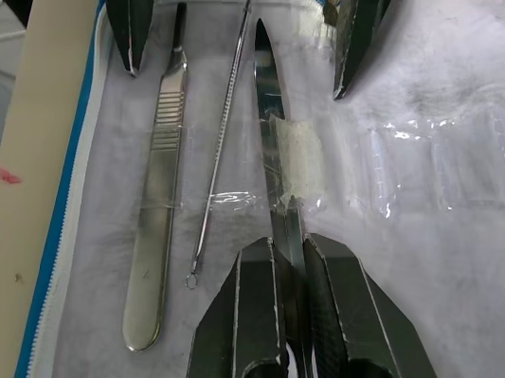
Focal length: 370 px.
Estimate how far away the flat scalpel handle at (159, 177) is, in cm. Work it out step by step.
Real size ~ 1.1 cm
Edge pixels: (145, 176), (176, 179)
Size in pixels = sqrt((176 - 145)**2 + (179 - 176)**2) = 31 px
Depth = focal length * real size / size in pixels = 370 * 1.1 / 31 = 13.1 cm
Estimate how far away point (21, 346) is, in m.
0.11
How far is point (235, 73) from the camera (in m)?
0.13
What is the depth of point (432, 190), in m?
0.12
